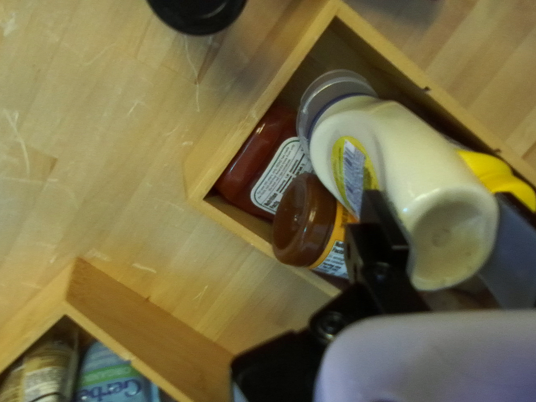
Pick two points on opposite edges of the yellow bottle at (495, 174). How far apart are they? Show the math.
Actual span ≈ 4.5 cm
Opposite edges: (470, 151), (535, 212)
Span in pixels = √((535 - 470)² + (212 - 151)²) = 89 px
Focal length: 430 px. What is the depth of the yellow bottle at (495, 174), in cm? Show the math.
Depth = focal length × actual span / span in pixels = 430 × 4.5 / 89 = 21.7 cm
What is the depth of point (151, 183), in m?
0.323
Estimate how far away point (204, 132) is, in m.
0.313
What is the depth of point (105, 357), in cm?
33.6
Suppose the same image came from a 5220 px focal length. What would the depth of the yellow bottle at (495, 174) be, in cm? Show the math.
Depth = focal length × actual span / span in pixels = 5220 × 4.5 / 89 = 263.9 cm
